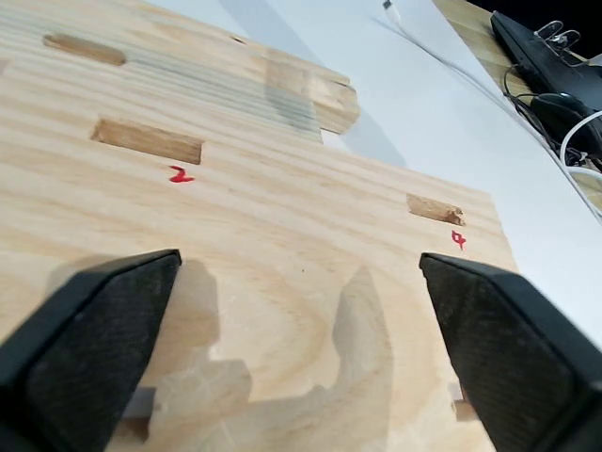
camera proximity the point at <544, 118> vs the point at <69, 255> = the point at <69, 255>
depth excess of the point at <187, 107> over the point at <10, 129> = 35 mm
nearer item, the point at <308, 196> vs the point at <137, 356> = the point at <137, 356>
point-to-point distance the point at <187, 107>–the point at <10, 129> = 68 mm
